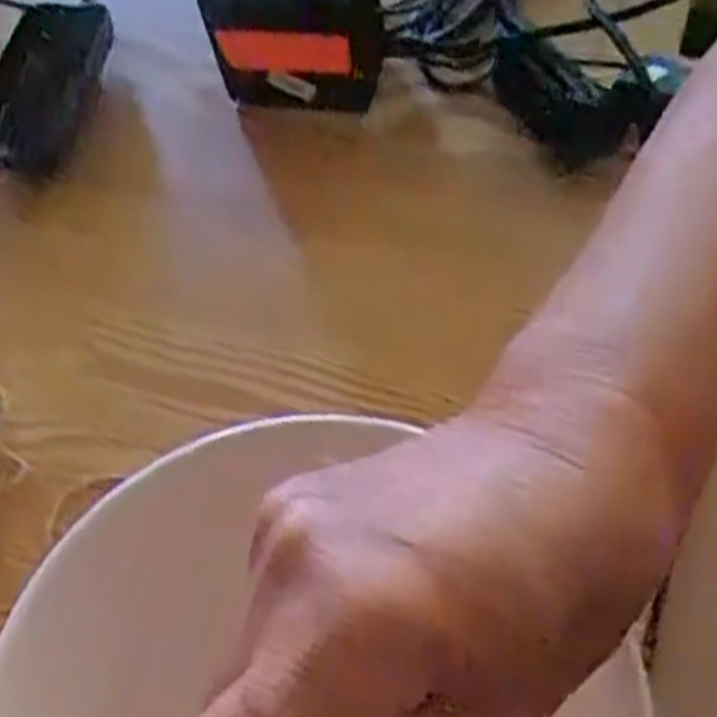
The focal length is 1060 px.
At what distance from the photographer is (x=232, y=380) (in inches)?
18.44

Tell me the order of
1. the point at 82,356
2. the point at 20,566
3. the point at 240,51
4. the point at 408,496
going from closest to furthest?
1. the point at 408,496
2. the point at 20,566
3. the point at 82,356
4. the point at 240,51

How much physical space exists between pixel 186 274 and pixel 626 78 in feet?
0.75

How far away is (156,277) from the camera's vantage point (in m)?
0.51

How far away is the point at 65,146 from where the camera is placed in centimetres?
55.0

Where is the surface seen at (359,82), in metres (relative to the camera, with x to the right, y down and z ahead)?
(0.000, -0.139, 0.534)

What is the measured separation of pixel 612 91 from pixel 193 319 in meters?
0.22

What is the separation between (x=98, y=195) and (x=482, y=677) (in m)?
0.40

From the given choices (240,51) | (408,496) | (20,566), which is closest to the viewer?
(408,496)

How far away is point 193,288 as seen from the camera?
1.673 ft

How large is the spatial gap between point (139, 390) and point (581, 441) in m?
0.29

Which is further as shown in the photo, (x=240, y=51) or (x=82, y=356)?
(x=240, y=51)

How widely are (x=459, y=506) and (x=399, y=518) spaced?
0.043ft

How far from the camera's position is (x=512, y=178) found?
51.2 centimetres

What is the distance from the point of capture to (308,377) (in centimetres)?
47.0

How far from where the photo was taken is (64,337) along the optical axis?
0.50 meters

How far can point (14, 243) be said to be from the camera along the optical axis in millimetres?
526

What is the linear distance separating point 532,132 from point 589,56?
43mm

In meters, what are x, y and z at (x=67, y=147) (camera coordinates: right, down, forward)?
(-0.151, -0.109, 0.550)

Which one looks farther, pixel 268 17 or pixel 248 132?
pixel 248 132

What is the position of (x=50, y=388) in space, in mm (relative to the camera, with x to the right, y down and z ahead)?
(-139, 14, 478)

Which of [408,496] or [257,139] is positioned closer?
[408,496]

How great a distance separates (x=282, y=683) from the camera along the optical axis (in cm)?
18.5
